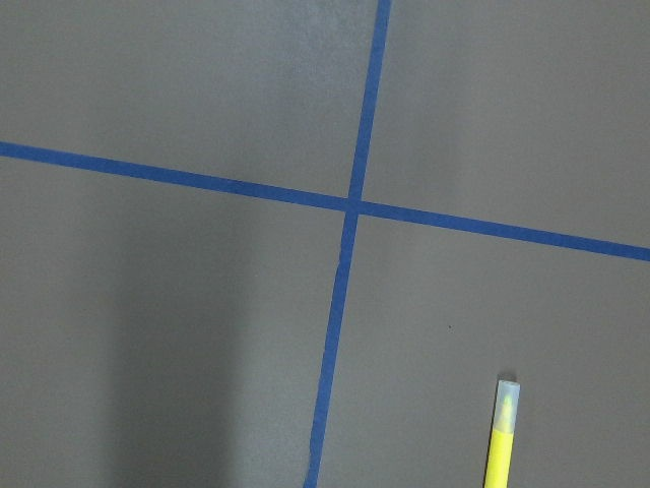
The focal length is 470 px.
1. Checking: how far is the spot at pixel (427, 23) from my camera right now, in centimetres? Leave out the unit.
36.0
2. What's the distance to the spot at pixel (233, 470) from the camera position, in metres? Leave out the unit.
0.345
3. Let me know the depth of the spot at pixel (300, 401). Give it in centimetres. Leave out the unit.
34.9
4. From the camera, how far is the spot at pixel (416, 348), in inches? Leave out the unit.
14.0
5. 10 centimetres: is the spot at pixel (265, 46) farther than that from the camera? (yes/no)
yes
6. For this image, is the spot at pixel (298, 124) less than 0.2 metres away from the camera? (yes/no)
no
